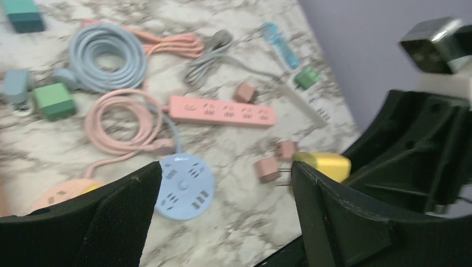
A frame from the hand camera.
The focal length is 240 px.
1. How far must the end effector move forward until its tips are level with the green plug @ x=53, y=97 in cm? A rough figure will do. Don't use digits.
Nineteen centimetres.
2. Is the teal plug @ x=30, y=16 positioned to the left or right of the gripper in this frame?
Left.
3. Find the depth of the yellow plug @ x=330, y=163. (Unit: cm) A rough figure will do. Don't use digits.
Twenty centimetres.
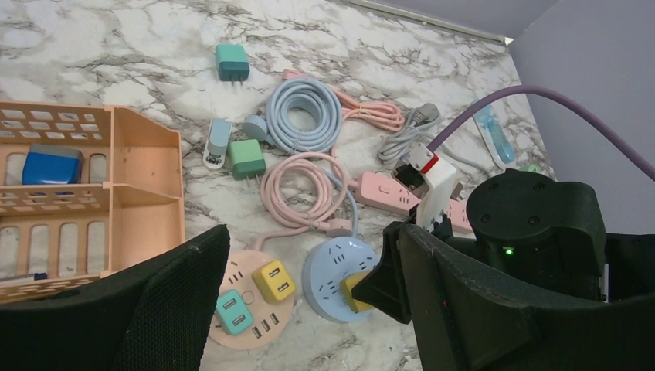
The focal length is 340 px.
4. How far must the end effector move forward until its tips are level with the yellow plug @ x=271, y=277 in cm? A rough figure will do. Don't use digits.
Seven centimetres.
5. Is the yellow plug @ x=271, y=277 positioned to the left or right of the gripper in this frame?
Left.
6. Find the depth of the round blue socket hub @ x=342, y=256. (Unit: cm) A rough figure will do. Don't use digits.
Forty-four centimetres.
